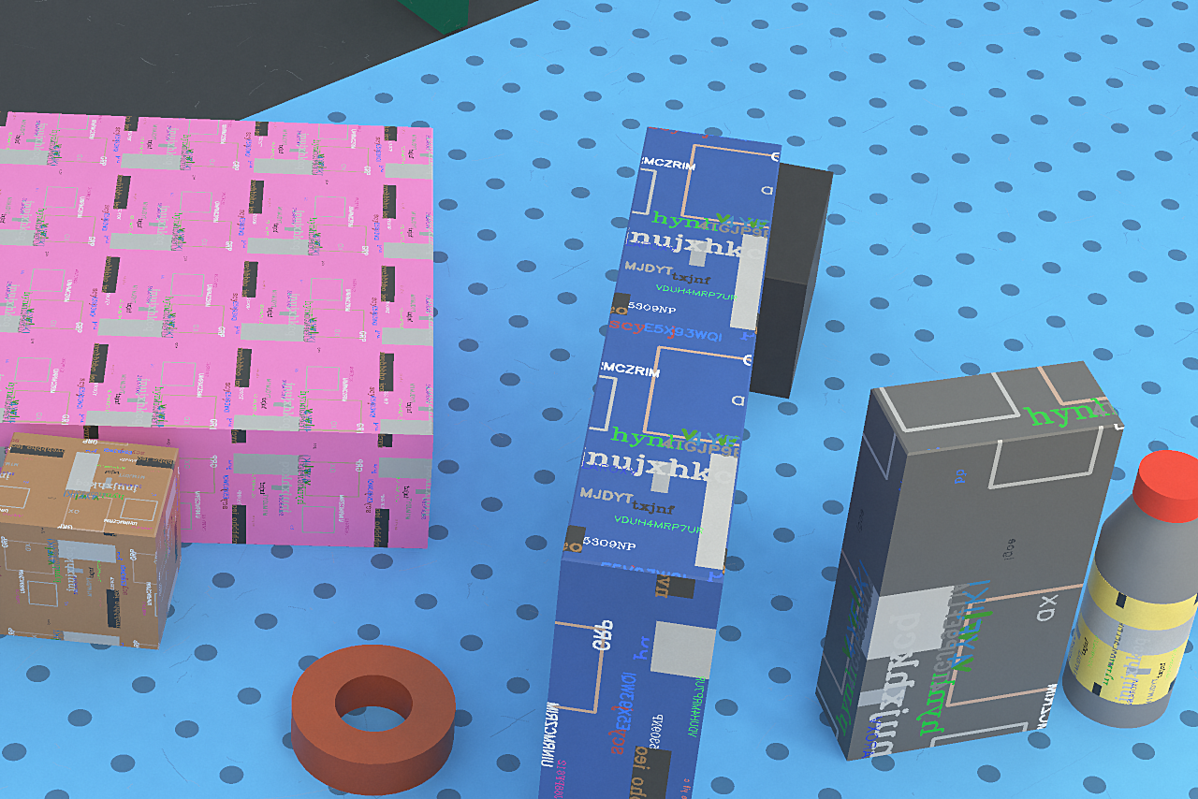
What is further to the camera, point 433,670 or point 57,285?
point 57,285

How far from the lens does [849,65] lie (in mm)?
1601

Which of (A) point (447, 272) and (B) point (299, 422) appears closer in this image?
(B) point (299, 422)

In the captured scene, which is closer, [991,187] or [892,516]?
[892,516]

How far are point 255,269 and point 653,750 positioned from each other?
1.208ft

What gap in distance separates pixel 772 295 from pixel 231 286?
0.251m

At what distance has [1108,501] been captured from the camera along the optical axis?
1.338m

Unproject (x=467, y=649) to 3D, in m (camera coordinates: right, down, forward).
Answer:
(-0.057, 0.108, 1.233)

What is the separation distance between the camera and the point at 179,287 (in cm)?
129.6

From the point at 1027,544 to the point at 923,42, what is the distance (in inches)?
21.61

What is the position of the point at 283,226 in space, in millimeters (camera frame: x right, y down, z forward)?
(-147, -80, 1336)

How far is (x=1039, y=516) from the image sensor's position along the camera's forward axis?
113.3cm

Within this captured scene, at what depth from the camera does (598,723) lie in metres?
1.041

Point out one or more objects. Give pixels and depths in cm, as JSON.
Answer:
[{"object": "bottle", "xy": [1138, 599], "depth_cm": 118.0}]

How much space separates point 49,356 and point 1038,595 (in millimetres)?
439

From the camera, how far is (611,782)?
1.060 metres

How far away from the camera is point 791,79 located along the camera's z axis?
1.586 m

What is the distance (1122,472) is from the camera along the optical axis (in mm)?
1355
